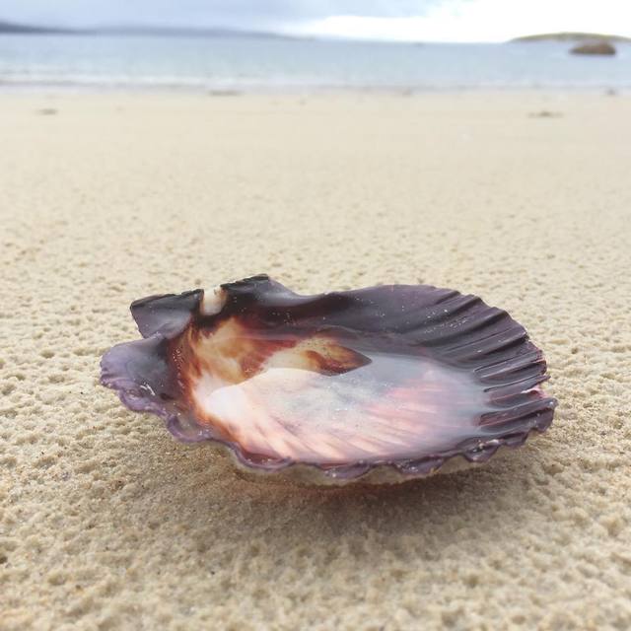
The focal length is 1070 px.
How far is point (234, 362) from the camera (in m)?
0.194
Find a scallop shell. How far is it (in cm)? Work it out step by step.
Location: (333, 378)
Opposite edges: (105, 362), (554, 401)
Span in the image = sqrt((554 - 105)^2 + (401 - 362)^2) = 451 px
Physical span ≈ 7.8 cm
Depth = focal length * physical span / span in the image = 1070 * 7.8 / 451 = 18.5 cm
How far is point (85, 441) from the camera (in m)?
0.190
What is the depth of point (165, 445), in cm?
18.8
